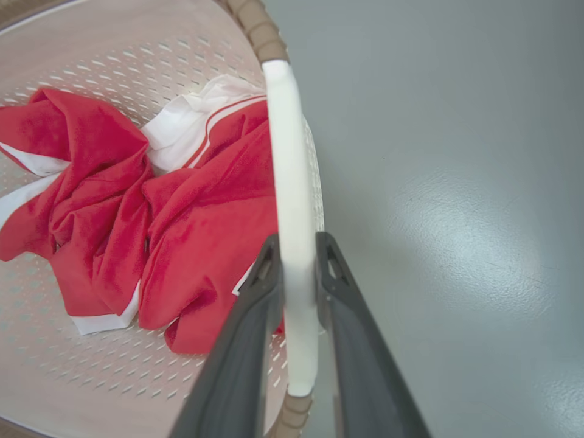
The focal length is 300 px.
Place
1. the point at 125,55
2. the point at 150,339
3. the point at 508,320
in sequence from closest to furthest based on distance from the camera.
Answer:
the point at 125,55 < the point at 508,320 < the point at 150,339

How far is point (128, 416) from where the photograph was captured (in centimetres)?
17.7

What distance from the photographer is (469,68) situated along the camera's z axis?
0.198 meters

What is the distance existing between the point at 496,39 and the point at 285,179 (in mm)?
198

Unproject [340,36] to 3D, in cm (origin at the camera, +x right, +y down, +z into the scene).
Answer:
(3.6, -13.6, 21.9)

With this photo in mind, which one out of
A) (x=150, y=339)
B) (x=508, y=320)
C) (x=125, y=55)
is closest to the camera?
(x=125, y=55)

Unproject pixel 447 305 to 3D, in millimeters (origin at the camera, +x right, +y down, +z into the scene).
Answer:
(113, 63, 218)

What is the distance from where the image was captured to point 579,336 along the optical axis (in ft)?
0.639

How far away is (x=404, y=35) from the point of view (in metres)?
0.207

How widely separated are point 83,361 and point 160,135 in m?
0.189

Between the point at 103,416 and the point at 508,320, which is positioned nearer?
the point at 103,416

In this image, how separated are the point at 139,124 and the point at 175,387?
0.670ft

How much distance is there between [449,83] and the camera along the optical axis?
0.665 ft

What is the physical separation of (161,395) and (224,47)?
8.61 inches

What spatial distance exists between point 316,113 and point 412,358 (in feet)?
0.665

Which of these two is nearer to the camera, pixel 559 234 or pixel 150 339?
pixel 559 234

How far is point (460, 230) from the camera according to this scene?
0.210 meters

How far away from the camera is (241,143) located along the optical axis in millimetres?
190

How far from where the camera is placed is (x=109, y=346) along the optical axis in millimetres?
244

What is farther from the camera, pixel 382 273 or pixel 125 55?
pixel 382 273

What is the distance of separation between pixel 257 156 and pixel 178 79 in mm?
79

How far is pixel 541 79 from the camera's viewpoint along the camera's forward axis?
18.6 cm

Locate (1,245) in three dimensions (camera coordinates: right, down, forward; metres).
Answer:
(-0.227, 0.021, 0.221)
